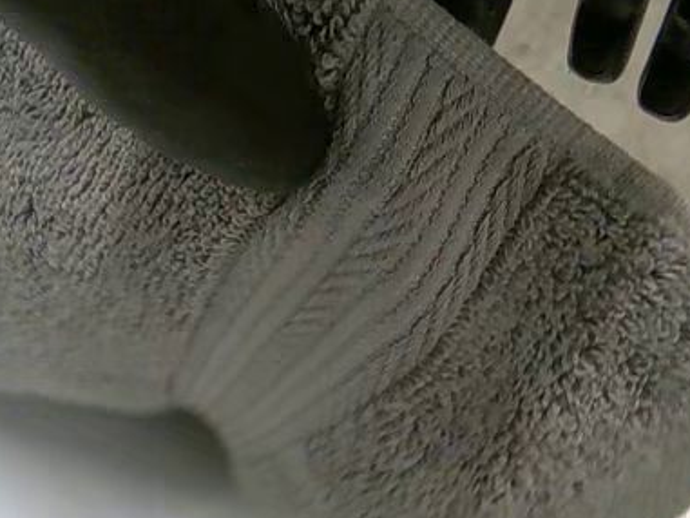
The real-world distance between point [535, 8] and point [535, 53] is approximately 4 centimeters.
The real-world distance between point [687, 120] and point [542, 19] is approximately 17 centimeters.
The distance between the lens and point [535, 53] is 70 centimeters.
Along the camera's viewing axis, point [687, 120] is 63 centimeters out.
